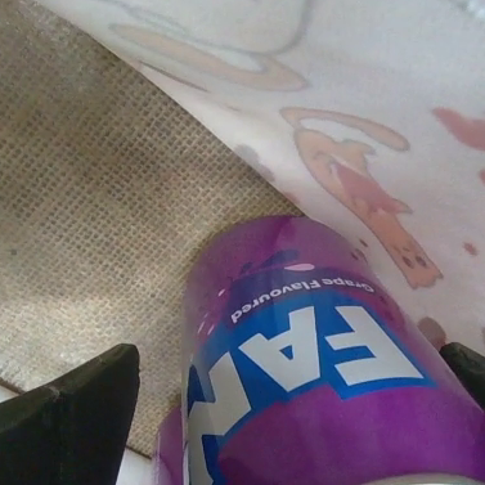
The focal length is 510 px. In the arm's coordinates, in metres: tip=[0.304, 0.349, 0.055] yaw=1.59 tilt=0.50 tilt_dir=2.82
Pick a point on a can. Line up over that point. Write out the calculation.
Can: at (349, 471)
Going straight down, the gripper lands at: (288, 354)
Offset right in the image ≈ -0.004 m
Offset up in the image ≈ 0.023 m (measured in the arm's xy plane; from this camera angle, the point appears below the landing spot)
Image right, in the arm's axes = (cos(yaw), sin(yaw)) = (cos(1.59), sin(1.59)) = (-0.019, 1.000)
Image up, in the arm's axes = (-sin(yaw), cos(yaw)) = (-1.000, -0.019)
Move = offset right × image right + offset up × image up = -0.004 × (-0.019, 1.000) + 0.023 × (-1.000, -0.019) = (-0.023, -0.004) m
Target = tip + move = (0.304, 0.349) + (-0.023, -0.004) = (0.281, 0.345) m
Length of the move = √((-0.023)² + (-0.004)²) = 0.023 m
Already lined up (within 0.02 m)? 0.023 ≥ 0.02, so no
